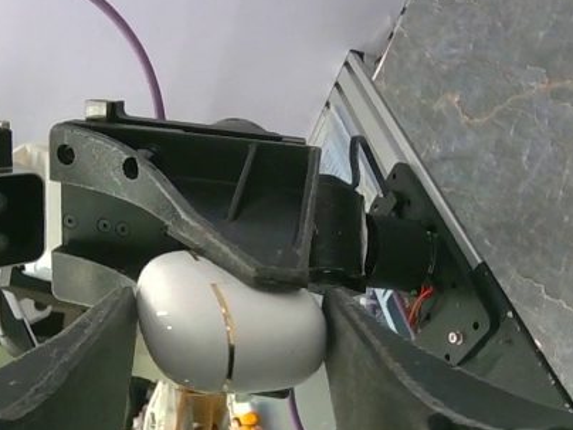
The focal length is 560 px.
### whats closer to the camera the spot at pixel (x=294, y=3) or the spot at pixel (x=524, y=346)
spot at pixel (x=524, y=346)

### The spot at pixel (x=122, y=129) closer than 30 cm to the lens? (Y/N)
Y

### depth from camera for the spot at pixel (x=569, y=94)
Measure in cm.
38.4

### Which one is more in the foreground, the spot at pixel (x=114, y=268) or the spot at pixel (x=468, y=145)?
spot at pixel (x=114, y=268)

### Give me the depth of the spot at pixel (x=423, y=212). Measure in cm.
50.2

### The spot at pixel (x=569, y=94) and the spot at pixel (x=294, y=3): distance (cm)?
35.6

